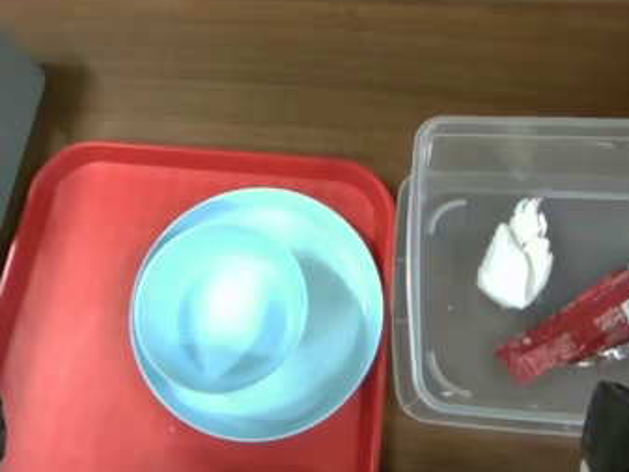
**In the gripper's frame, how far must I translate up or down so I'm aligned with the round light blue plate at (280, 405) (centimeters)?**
24.5 down

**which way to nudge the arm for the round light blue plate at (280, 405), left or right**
left

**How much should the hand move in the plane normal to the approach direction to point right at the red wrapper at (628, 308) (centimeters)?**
22.9 to the right, 17.8 down

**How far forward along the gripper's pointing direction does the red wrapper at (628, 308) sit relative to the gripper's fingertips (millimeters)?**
273

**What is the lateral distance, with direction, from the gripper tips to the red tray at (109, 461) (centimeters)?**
13.1 to the left

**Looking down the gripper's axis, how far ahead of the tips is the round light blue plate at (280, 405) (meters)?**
0.251

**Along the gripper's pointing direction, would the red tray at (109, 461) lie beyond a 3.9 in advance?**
Yes.

